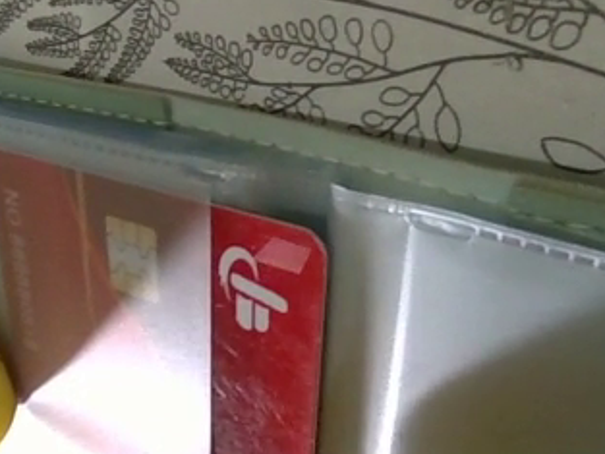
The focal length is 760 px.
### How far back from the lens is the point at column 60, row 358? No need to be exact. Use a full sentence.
From the viewpoint of this photo, the point at column 60, row 358 is 114mm away.

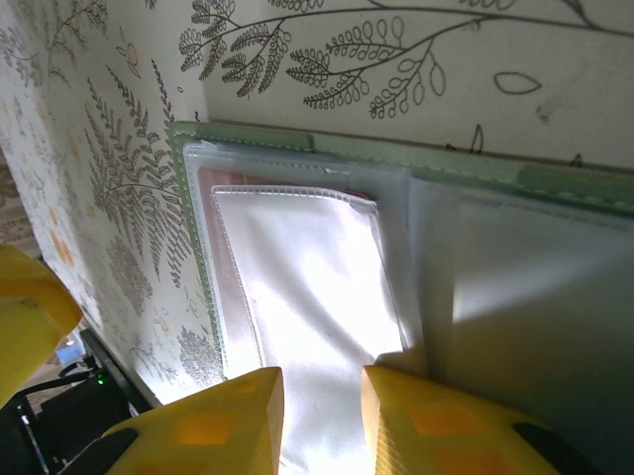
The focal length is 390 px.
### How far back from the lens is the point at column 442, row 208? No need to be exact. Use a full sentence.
From the viewpoint of this photo, the point at column 442, row 208 is 68mm away.

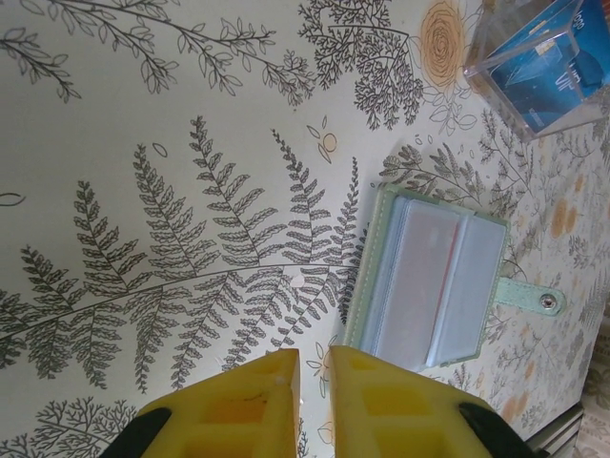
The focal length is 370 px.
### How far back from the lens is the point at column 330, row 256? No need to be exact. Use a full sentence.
From the viewpoint of this photo, the point at column 330, row 256 is 163mm away.

